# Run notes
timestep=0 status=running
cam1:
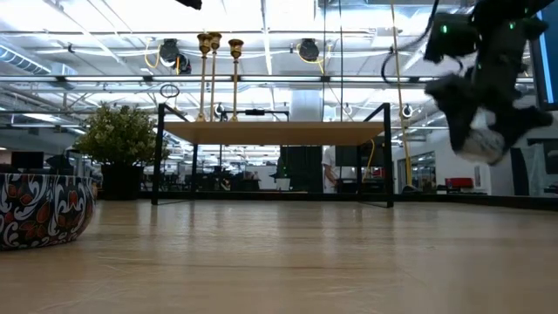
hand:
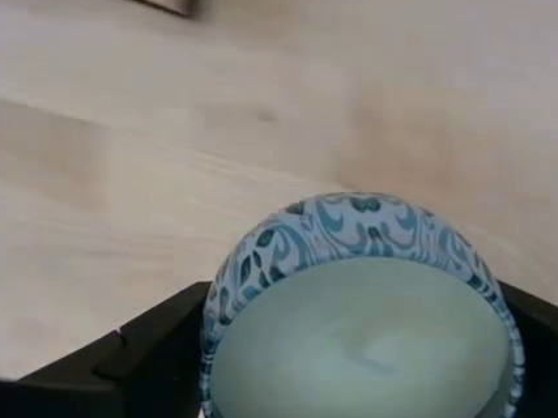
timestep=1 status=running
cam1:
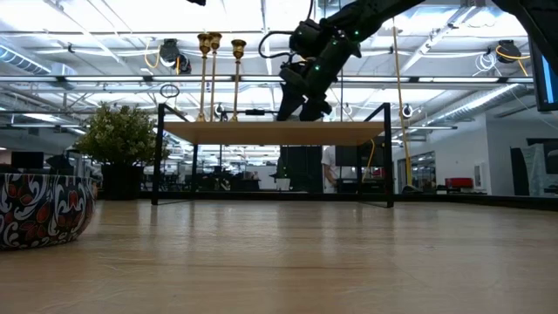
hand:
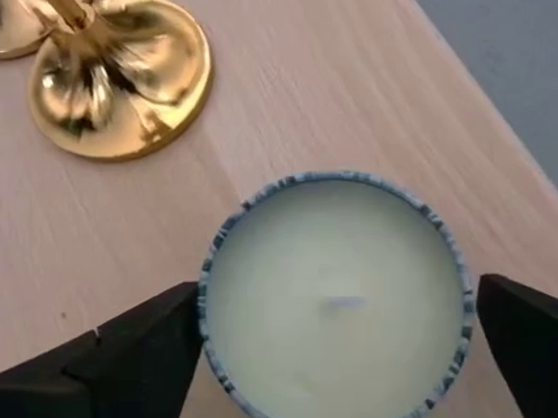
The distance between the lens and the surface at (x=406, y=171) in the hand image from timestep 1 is 5.1 in.
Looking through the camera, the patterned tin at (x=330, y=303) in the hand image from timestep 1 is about 3.6 in away.
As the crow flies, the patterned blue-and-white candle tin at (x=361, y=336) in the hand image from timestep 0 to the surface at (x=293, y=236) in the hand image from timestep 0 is 0.9 in.
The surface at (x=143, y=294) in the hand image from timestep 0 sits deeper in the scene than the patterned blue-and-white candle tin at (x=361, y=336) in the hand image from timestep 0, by 6.1 in.
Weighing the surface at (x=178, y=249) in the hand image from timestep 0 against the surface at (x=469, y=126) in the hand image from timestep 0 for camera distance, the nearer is the surface at (x=469, y=126) in the hand image from timestep 0.
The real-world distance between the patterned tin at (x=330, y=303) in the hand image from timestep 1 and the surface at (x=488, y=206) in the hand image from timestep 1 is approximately 2.5 in.
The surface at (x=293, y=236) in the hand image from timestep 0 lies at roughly 2.8 in from the camera.
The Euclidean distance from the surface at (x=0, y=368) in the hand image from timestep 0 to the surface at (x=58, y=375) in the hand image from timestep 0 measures 11.4 in.
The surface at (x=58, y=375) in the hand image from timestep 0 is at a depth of 2.3 in.
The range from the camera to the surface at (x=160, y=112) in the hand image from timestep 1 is 5.6 in.
